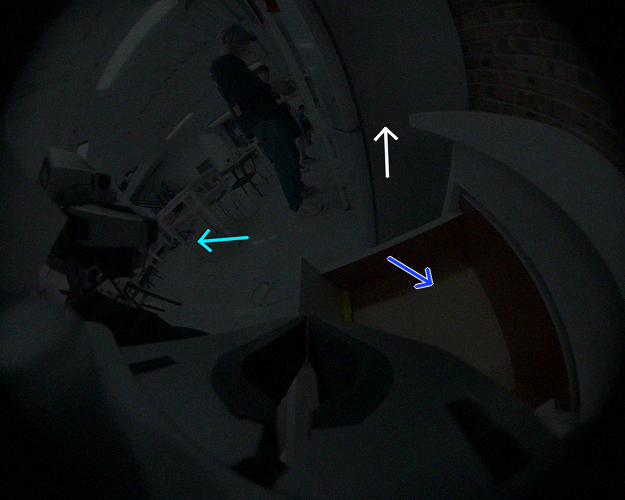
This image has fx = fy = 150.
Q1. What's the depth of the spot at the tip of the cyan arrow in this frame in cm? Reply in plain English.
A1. Around 215.7 cm.

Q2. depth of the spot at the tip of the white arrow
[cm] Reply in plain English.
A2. About 39.3 cm.

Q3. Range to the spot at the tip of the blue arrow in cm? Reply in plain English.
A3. 23.3 cm or so.

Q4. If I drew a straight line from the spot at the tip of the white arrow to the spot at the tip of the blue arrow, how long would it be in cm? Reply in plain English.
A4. 50.0 cm

